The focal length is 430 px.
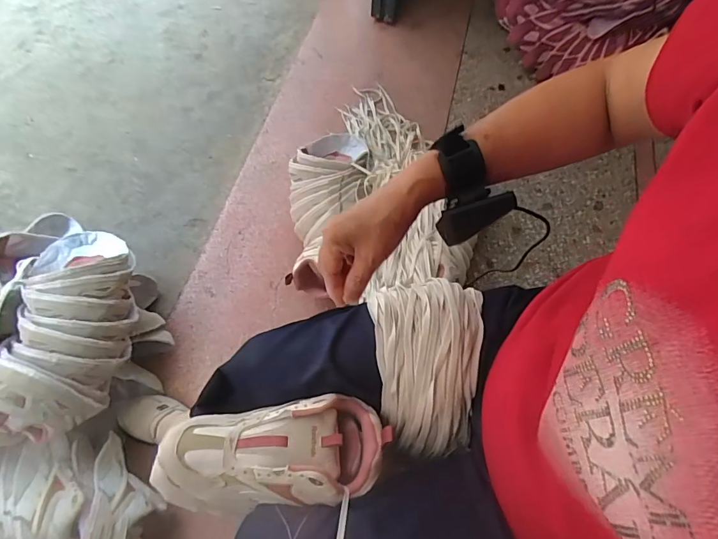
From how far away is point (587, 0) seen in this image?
1284mm

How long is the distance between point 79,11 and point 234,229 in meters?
1.845

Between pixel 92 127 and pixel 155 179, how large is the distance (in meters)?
0.396

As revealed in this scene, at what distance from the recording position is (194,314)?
0.961 metres

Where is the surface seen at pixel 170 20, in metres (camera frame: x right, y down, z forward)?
(-0.849, -1.120, 1.928)

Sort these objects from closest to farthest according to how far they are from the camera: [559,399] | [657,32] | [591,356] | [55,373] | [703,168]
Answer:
[703,168] → [591,356] → [559,399] → [55,373] → [657,32]

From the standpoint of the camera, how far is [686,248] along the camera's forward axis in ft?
0.618

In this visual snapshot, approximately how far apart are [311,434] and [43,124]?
1.705 meters

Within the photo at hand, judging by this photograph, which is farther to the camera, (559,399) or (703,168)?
(559,399)

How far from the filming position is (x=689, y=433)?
0.175 meters

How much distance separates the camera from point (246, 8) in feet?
6.069

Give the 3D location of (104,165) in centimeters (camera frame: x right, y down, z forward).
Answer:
(-78.0, -31.9, 131.7)

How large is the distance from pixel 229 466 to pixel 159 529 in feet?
1.458

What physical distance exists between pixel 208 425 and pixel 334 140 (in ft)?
2.818

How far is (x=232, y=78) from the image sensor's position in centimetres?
146.7

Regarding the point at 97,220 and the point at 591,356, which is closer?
the point at 591,356

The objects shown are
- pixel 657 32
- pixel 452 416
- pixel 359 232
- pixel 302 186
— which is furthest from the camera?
pixel 657 32

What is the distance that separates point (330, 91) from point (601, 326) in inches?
51.62

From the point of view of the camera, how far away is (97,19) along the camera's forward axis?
201.0cm

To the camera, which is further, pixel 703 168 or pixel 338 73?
pixel 338 73

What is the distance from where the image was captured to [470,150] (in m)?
0.359

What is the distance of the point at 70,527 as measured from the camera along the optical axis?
2.103ft

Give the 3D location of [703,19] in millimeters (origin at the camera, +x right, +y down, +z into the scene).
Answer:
(207, -150, 258)
